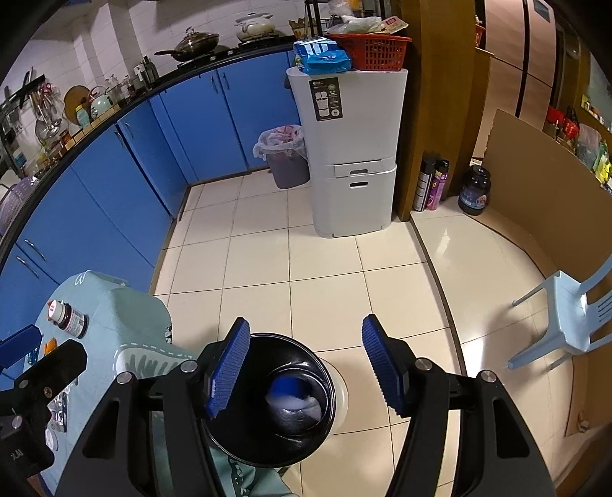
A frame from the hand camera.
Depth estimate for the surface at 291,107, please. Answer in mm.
The camera is 1105 mm from the surface at 291,107.

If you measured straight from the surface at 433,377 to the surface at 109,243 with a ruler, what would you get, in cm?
About 109.0 cm.

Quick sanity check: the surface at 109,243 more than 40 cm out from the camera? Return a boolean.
True

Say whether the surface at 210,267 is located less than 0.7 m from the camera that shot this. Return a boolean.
False

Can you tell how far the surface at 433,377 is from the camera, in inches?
Depth: 2.5 in.

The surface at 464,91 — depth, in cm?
About 56.1 cm.

